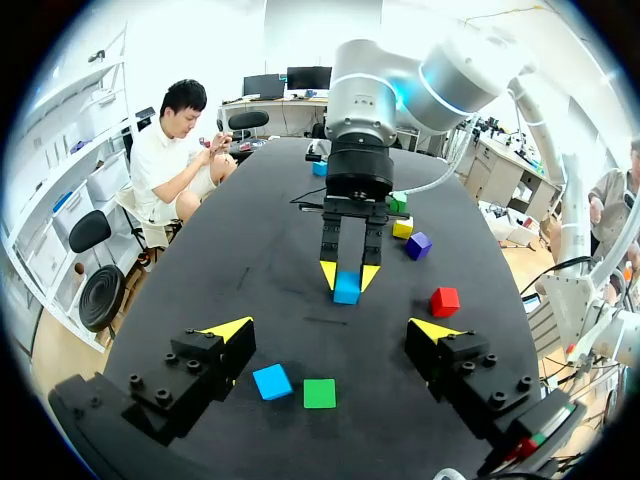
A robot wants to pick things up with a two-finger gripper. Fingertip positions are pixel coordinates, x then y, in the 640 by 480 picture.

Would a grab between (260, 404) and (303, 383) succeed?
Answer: No

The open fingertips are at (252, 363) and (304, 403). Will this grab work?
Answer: No

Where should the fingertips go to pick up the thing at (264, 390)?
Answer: [[267, 362], [285, 407]]

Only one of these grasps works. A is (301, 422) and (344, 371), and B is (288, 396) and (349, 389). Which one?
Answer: A

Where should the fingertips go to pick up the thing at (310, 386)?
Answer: [[304, 425], [335, 364]]

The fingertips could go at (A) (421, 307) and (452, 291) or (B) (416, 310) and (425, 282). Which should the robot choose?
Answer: A

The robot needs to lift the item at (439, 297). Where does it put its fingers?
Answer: [[419, 301], [461, 309]]

